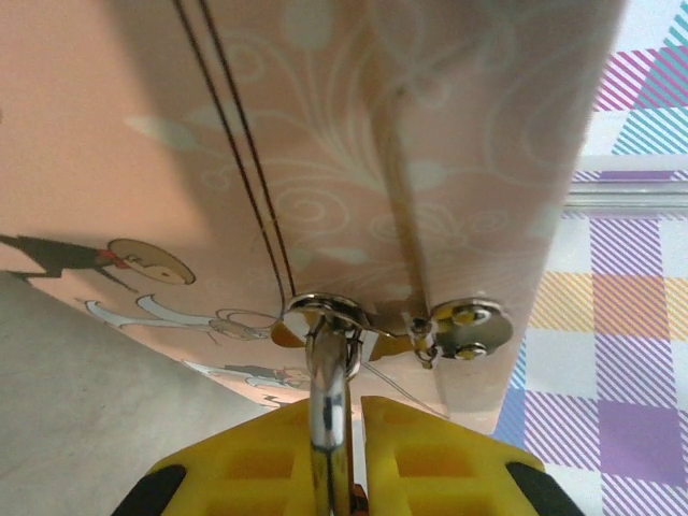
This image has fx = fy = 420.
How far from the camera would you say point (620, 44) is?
It's 41.4 centimetres away.
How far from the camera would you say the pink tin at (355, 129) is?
It's 4.0 centimetres away.
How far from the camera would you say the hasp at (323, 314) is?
It's 6.4 centimetres away.
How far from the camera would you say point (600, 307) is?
It's 59.2 centimetres away.
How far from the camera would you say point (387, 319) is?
It's 6.8 centimetres away.
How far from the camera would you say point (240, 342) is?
It's 9.0 centimetres away.
